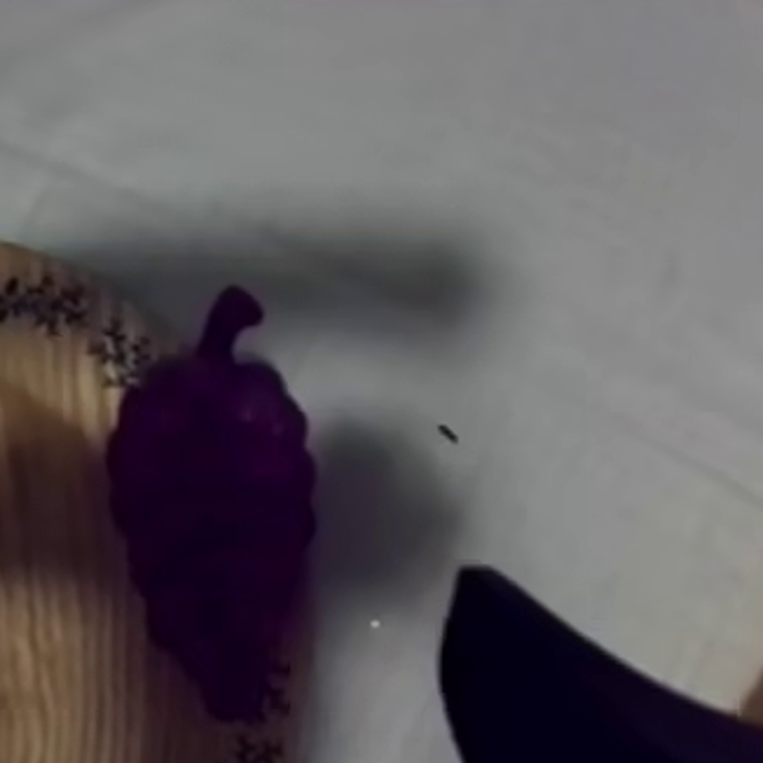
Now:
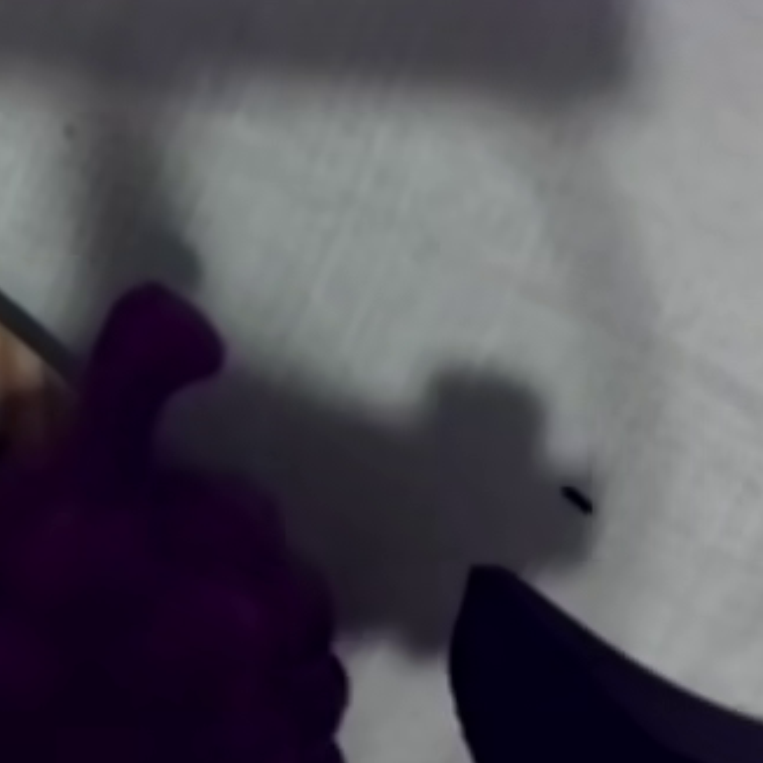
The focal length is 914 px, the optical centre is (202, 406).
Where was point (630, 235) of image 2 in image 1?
[475, 298]
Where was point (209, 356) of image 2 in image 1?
[257, 314]
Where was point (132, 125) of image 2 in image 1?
[227, 243]
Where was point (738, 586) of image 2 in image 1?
[560, 493]
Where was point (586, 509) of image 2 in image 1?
[454, 440]
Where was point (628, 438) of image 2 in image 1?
[479, 402]
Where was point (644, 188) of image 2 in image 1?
[482, 274]
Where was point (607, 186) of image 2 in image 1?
[461, 274]
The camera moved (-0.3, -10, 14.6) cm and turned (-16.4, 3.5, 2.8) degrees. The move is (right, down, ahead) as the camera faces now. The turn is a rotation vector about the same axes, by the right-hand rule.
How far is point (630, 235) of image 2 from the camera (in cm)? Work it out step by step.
In image 1: (475, 298)
Lens distortion: too large to triangulate
Depth by eye ≈ 15.1 cm
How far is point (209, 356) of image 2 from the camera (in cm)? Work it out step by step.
In image 1: (257, 314)
Lens distortion: small
Without the rotation = (257, 314) rotated by (16.4, -3.5, -2.8) degrees = (191, 33)
Disparity in y = 33 − 356 = -323 px
Pixels from centre = 33 − 406 = -373 px
Depth = (focal length × move down − pixels from centre × move ahead) / disparity = (914 × (-10) − (-373) × 14.6) / (-323) = (-9140 − (-5445.8)) / (-323) = -3694.2 / (-323) = 11.4 cm
